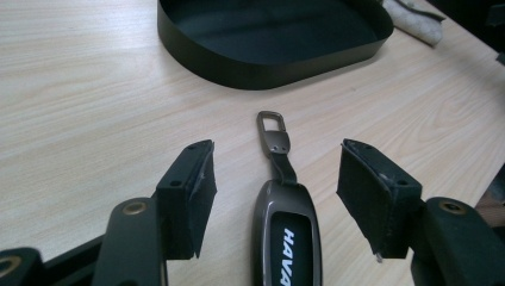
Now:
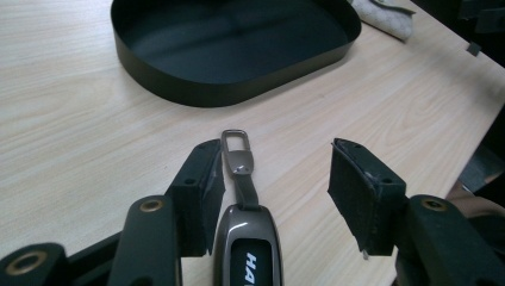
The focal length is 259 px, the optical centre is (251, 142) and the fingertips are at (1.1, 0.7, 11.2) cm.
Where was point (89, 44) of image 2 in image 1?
[134, 22]
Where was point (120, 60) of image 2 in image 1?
[161, 37]
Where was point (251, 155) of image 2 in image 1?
[287, 136]
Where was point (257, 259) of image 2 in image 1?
[295, 235]
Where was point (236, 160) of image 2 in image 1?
[273, 139]
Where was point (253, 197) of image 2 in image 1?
[291, 174]
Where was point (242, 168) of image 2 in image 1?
[279, 147]
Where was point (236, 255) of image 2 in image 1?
[274, 228]
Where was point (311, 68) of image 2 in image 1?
[343, 62]
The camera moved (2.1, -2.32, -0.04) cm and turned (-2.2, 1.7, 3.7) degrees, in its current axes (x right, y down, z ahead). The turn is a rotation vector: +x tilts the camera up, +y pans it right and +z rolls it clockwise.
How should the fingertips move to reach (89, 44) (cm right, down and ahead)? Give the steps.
Same point in image 1: (134, 22)
Lens distortion: small
Without the rotation = (134, 22) rotated by (2.2, -1.7, -3.7) degrees = (114, 16)
Disparity in y = 16 − 44 = -28 px
Pixels from centre = 16 − 142 = -126 px
Depth = (focal length × move down − pixels from centre × move ahead) ÷ disparity = (259 × (-2.32) − (-126) × (-0.04)) ÷ (-28) = (-600.88 − 5.04) ÷ (-28) = -605.92 ÷ (-28) = 21.6 cm
Right of the camera ≈ -13.6 cm
Down from the camera ≈ -8.3 cm
From the fingertips = (right, down, depth) − fingertips = (-13.6, -8.3, 21.6) − (1.1, 0.7, 11.2) = (-14.7, -9.0, 10.4) cm
Between the fingers? no
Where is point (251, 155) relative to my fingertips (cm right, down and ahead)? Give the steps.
Same point in image 1: (287, 136)
Lens distortion: small
Without the rotation = (287, 136) rotated by (2.2, -1.7, -3.7) degrees = (278, 124)
Disparity in y = 124 − 155 = -31 px
Pixels from centre = 124 − 142 = -18 px
Depth = (focal length × move down − pixels from centre × move ahead) ÷ disparity = (259 × (-2.32) − (-18) × (-0.04)) ÷ (-31) = (-600.88 − 0.72) ÷ (-31) = -601.6 ÷ (-31) = 19.4 cm
Right of the camera = (x − centre x) × depth ÷ focal length = (251 − 251) × 19.4 ÷ 259 = 0.0 cm
Down from the camera = (y − centre y) × depth ÷ focal length = (155 − 142) × 19.4 ÷ 259 = 1.0 cm
From the fingertips = (right, down, depth) − fingertips = (0.0, 1.0, 19.4) − (1.1, 0.7, 11.2) = (-1.1, 0.3, 8.2) cm
Between the fingers? no
